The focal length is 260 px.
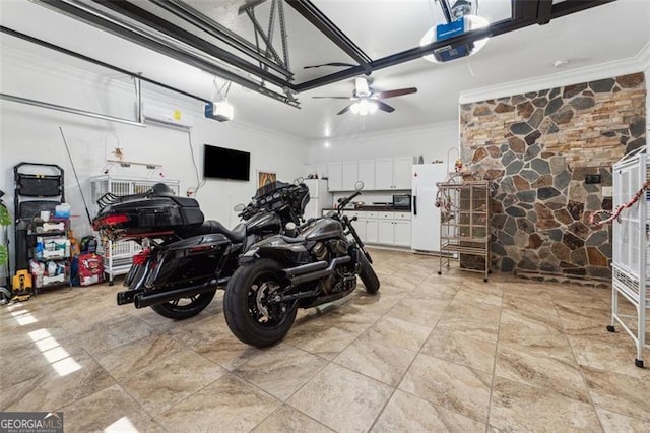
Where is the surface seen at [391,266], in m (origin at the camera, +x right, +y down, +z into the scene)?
(1.11, 0.84, 4.39)

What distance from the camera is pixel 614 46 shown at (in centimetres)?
294

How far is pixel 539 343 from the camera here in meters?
1.93

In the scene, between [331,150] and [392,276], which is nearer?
[392,276]

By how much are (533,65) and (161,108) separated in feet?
17.8

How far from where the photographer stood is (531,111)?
3.82m

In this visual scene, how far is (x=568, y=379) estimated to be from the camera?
152 cm

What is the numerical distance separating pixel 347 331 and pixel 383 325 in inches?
13.0

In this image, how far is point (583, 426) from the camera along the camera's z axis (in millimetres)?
1196

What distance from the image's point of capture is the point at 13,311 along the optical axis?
2553 millimetres

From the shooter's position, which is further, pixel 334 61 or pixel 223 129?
pixel 223 129

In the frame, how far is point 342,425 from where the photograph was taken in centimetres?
120

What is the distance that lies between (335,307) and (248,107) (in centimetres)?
395

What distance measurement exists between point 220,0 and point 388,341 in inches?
118

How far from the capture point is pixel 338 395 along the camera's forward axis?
1.39 m

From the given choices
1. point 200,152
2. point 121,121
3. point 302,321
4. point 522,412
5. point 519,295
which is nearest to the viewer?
point 522,412

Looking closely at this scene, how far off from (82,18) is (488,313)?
3.76 meters

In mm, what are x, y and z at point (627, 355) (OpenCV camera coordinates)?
(2014, 924, 1756)

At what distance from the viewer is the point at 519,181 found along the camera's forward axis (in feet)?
12.9

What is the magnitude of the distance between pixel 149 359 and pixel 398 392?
1.58 meters

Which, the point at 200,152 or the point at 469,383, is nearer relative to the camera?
the point at 469,383

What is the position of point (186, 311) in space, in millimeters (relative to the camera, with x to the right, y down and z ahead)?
(-1248, 855, 2371)

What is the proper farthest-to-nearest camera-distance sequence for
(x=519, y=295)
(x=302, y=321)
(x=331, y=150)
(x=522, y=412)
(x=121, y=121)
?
(x=331, y=150) → (x=121, y=121) → (x=519, y=295) → (x=302, y=321) → (x=522, y=412)
